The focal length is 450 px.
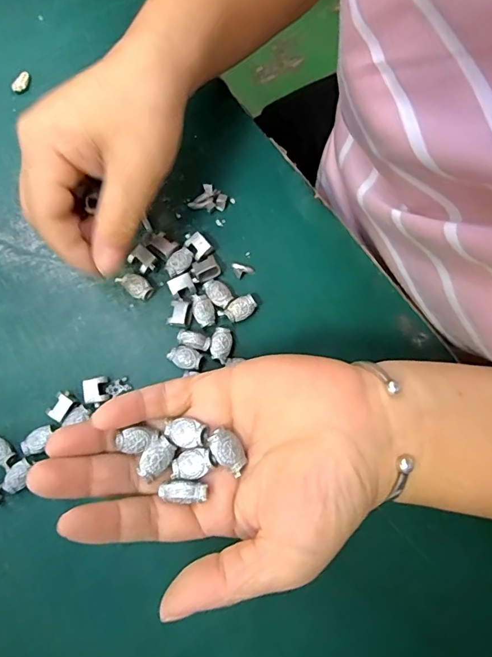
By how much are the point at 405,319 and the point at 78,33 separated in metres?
0.298

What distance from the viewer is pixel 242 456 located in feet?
0.653

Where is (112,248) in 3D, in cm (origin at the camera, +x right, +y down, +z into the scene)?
(-6.8, -4.1, 22.8)

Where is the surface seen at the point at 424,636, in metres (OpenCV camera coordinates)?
(0.099, 0.171, 0.261)

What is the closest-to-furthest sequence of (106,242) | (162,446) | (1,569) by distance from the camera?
1. (162,446)
2. (106,242)
3. (1,569)

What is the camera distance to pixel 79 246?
0.758 feet

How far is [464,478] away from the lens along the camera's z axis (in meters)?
0.191

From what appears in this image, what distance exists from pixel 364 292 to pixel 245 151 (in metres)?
0.121

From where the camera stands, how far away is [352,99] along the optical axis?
22.4cm

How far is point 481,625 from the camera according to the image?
260mm

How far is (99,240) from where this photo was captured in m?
0.227

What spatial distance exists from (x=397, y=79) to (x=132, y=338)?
0.645 feet

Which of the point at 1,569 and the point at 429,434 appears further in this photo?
the point at 1,569

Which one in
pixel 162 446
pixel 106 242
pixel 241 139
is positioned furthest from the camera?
pixel 241 139

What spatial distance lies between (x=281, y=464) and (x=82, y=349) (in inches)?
5.86

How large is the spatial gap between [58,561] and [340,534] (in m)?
0.166

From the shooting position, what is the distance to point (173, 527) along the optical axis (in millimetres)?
201

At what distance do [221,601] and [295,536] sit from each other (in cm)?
3.9

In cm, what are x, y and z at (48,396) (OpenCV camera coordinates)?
(-11.6, 3.9, 26.5)

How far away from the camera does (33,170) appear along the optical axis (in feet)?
0.673

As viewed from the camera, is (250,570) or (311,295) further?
(311,295)

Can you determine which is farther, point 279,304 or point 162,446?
point 279,304

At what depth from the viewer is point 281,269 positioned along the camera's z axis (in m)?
0.280
